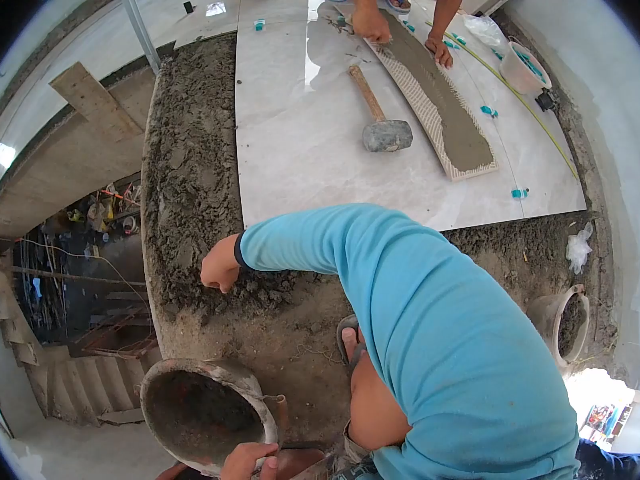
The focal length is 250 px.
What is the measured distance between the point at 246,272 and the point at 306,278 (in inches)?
5.29

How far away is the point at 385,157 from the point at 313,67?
1.082ft

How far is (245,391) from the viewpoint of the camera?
0.34m

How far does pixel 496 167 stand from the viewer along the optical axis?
22.29 inches

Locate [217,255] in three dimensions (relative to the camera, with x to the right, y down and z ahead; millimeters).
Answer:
(-173, 25, 391)

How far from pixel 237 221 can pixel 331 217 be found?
0.31m

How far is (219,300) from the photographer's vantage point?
0.53 m

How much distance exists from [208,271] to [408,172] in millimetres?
484

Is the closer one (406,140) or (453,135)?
(406,140)

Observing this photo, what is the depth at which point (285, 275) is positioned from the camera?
537 mm

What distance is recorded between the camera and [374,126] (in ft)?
1.57

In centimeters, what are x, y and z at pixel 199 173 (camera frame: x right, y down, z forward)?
(-28.2, -16.0, 51.3)

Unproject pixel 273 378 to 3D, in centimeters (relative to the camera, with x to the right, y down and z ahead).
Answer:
(-11.4, 33.0, 51.5)

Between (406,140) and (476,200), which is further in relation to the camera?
(476,200)

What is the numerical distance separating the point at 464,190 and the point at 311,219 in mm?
473

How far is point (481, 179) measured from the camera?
1.811ft

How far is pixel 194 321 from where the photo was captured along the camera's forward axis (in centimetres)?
52.2

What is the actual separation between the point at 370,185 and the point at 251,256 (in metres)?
0.32

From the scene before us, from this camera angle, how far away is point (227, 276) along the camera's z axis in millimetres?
412

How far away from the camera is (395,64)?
1.839 feet

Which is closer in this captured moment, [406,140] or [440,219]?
[406,140]
